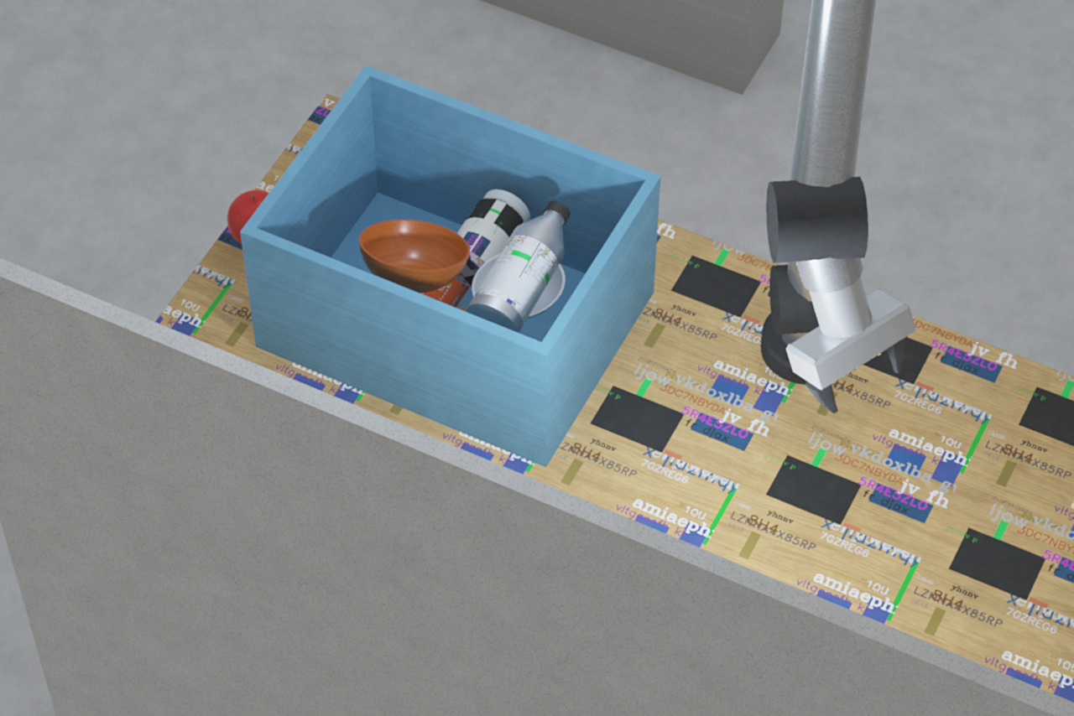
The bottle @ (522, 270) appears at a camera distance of 3.08 meters.
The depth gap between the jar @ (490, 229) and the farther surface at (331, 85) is 1.44 meters.
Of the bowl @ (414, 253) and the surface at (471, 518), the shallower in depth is the surface at (471, 518).
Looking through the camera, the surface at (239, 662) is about 3.09 meters away.
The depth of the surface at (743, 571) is 2.47 meters.
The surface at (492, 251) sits 3.20 meters from the camera.
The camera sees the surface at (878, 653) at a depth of 2.44 meters.
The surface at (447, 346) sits 3.06 meters from the camera.
